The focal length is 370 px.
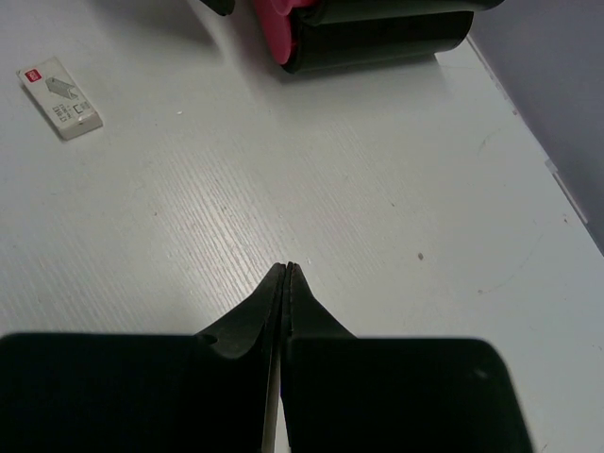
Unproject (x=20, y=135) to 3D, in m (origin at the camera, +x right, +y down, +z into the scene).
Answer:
(-0.208, -0.071, 0.270)

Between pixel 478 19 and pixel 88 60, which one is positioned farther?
pixel 478 19

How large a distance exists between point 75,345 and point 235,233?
270 mm

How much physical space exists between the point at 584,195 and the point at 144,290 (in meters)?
0.489

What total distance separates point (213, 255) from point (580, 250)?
40.5 centimetres

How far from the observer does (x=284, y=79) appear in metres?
0.348

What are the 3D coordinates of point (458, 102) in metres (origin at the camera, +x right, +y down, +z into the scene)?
(0.173, -0.144, 0.408)

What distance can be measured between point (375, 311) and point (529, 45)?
1.129 ft

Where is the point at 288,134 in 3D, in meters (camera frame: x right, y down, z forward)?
(-0.013, -0.089, 0.336)

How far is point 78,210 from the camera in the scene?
27.0 centimetres

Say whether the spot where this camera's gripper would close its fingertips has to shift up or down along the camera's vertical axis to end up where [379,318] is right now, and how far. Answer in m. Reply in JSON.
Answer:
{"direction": "down", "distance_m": 0.059}

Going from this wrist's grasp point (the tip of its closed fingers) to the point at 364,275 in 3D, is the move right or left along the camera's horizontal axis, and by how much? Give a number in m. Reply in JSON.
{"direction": "right", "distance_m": 0.062}

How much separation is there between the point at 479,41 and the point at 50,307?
0.520 m

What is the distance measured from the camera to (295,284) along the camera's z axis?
0.120m

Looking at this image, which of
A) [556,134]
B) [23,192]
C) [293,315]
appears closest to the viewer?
[293,315]

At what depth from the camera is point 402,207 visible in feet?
1.166

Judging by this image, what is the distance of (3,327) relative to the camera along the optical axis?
0.241 metres

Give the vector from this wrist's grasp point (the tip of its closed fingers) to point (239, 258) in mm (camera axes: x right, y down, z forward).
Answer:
(-44, 4, 149)

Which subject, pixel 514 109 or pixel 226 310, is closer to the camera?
pixel 226 310

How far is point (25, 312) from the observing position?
24.7 centimetres

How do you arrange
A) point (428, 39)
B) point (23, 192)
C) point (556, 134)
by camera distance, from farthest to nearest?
point (556, 134) → point (428, 39) → point (23, 192)

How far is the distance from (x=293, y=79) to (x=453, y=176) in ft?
0.625

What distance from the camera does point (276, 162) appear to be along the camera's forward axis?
1.071ft

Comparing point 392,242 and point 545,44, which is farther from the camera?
point 545,44

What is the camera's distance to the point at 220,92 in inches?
12.81

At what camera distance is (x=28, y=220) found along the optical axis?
0.259m

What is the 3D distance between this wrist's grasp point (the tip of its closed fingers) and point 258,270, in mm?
155
